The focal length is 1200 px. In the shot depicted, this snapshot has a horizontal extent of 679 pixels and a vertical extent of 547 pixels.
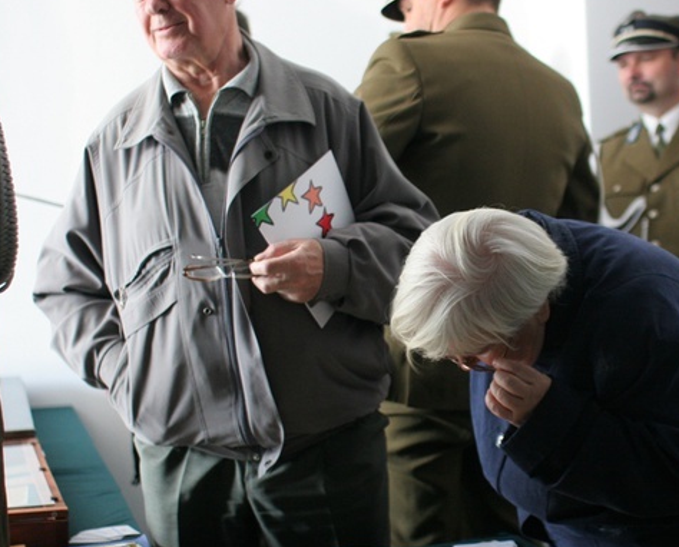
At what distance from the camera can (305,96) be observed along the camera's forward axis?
229 cm

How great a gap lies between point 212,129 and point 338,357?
49 centimetres

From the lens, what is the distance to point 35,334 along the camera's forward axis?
13.2 ft

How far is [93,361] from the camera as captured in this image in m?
2.30

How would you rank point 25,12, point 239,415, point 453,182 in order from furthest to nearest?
point 25,12 > point 453,182 > point 239,415

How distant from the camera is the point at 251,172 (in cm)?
217

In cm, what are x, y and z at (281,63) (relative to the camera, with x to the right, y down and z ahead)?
(-11, -41, 234)

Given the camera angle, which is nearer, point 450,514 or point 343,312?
point 343,312

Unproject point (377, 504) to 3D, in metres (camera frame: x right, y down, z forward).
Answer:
(0.07, 0.44, 2.28)

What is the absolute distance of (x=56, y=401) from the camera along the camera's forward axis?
4112mm

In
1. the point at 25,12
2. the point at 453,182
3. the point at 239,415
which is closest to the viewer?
the point at 239,415

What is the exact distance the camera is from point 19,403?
3.68 m

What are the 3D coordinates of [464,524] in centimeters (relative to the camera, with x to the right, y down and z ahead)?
(31, 63, 298)

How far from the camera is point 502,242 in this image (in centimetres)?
184

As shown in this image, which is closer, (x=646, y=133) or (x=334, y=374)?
(x=334, y=374)

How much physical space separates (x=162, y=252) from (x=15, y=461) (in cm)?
105

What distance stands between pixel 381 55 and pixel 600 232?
1.07m

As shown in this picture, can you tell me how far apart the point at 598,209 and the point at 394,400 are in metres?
0.79

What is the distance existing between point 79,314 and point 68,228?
18 centimetres

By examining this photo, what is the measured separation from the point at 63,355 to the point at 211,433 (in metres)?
0.43

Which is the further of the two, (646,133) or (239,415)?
(646,133)

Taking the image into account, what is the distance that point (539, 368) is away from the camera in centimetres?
201

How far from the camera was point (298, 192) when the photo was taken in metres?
2.19
